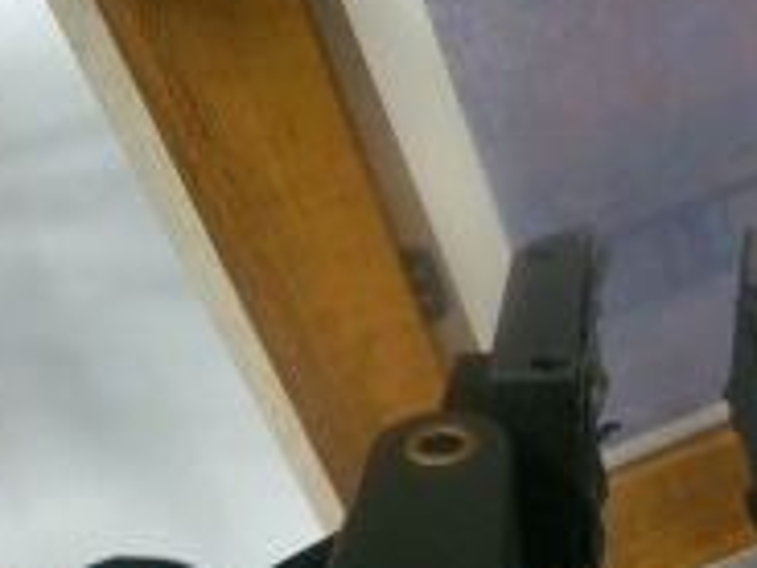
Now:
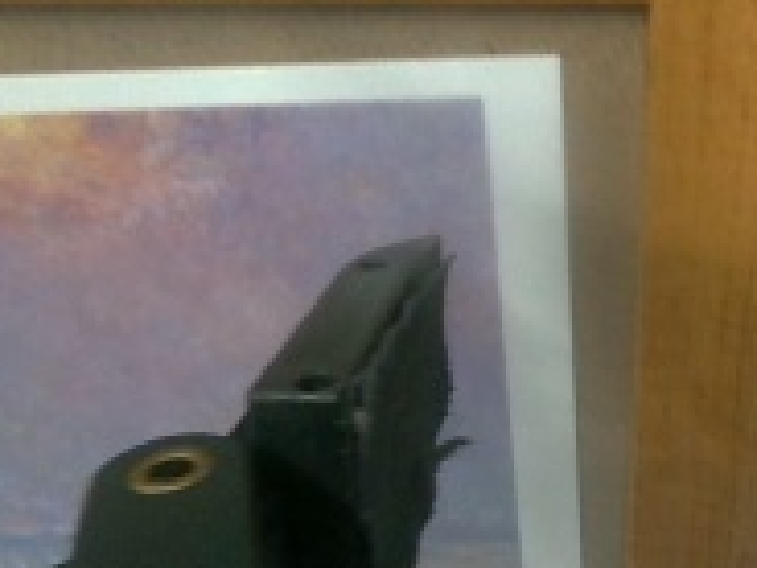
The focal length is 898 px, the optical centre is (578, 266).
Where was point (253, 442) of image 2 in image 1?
on the gripper
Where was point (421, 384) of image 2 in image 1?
on the gripper
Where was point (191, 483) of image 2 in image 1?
on the gripper
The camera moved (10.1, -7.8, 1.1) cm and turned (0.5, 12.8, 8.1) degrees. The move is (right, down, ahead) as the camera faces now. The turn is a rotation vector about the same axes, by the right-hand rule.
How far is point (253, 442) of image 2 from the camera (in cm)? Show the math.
In image 1: it moves with the camera, so can't triangulate
Estimated depth ≈ 6.8 cm
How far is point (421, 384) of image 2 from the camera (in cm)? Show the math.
In image 1: it moves with the camera, so can't triangulate
Estimated depth ≈ 8.2 cm
